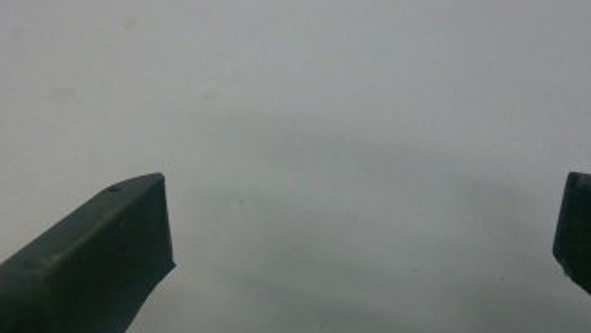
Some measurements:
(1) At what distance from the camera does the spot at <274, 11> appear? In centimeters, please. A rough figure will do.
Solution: 19 cm.
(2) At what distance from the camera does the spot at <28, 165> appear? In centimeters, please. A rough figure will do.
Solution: 16 cm.
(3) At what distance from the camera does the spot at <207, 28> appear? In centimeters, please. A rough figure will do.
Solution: 19 cm.
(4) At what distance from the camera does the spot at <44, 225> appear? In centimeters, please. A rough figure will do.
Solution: 15 cm.
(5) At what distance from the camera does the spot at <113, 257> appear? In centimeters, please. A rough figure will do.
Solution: 7 cm.
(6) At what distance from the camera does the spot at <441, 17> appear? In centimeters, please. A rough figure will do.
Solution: 17 cm.
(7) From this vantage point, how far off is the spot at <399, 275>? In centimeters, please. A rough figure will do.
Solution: Roughly 12 cm.
